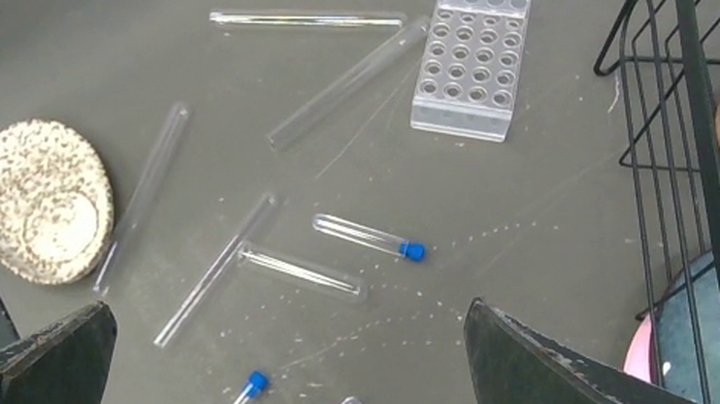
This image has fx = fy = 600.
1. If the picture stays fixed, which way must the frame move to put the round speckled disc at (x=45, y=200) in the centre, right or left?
left
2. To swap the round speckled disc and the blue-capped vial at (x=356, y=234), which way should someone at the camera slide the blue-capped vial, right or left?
left
